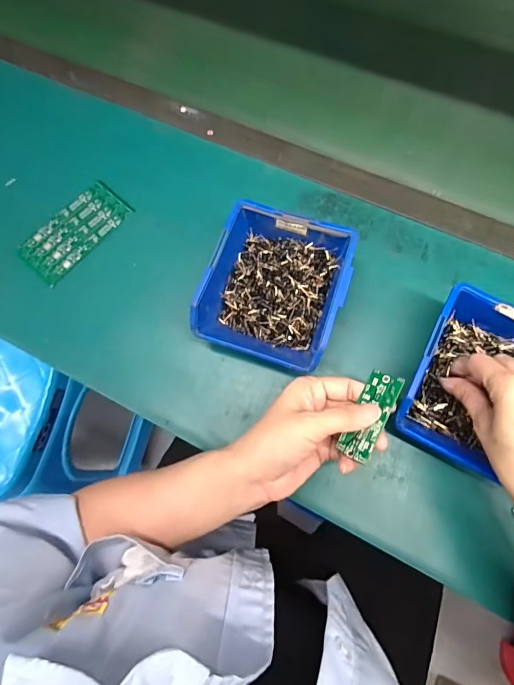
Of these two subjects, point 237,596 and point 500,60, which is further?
point 500,60

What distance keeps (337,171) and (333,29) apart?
222mm

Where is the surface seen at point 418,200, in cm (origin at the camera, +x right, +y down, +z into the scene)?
(18.2, -16.2, 40.4)

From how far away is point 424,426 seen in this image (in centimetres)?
32.6

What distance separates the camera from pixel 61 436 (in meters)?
0.721

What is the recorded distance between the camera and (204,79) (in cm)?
45.6

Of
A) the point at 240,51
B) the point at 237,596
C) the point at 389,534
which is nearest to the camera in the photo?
the point at 237,596

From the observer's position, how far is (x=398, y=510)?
347 mm

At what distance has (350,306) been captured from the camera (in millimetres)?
383

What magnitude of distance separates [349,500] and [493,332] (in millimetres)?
200

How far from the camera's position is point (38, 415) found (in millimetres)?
669

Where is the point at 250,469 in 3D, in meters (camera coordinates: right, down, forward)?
(-0.002, 0.082, 0.280)

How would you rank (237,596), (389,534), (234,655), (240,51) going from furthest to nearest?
1. (240,51)
2. (389,534)
3. (237,596)
4. (234,655)

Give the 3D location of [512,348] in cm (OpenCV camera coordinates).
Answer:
(22.8, 0.2, 33.7)

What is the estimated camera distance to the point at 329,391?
0.312 meters

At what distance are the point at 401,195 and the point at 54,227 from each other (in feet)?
1.276

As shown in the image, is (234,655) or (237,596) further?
(237,596)

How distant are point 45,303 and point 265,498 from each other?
29.8 cm

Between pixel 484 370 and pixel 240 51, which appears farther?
pixel 240 51

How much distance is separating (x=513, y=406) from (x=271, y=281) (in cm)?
21.2

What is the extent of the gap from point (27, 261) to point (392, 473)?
42.3 cm

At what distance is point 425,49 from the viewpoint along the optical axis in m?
0.454

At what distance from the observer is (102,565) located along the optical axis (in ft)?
1.009
